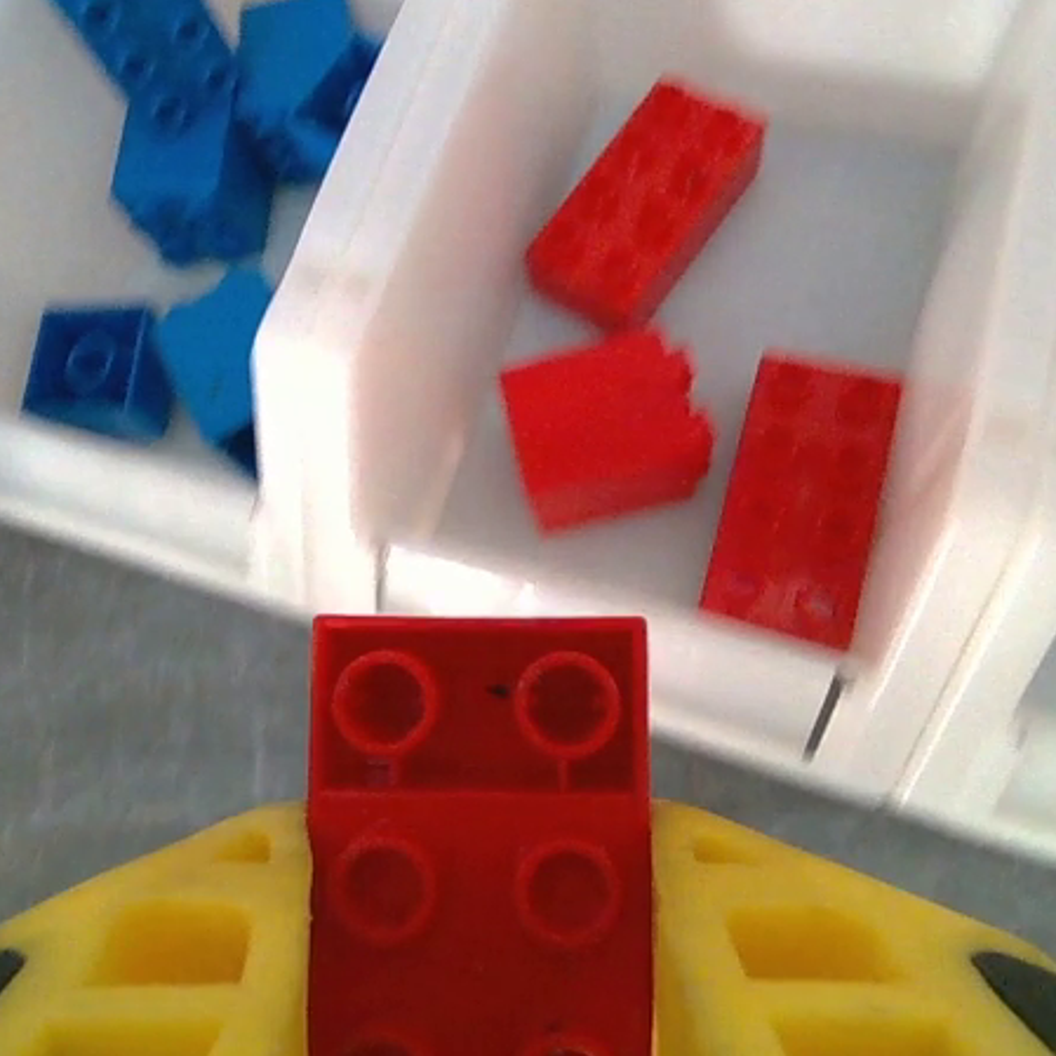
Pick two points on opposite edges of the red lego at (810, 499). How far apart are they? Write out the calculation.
Real size: about 3.1 cm
Edge pixels: (730, 481), (875, 515)
Size in the image = sqrt((875 - 730)^2 + (515 - 481)^2) = 149 px
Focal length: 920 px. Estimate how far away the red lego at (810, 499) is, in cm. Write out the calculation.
Distance = focal length * real size / size in the image = 920 * 3.1 / 149 = 19.1 cm
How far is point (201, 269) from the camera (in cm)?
26.9
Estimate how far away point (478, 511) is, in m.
0.231
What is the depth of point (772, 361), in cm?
21.0
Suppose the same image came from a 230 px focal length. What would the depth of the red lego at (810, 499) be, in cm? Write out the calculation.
Distance = focal length * real size / size in the image = 230 * 3.1 / 149 = 4.8 cm
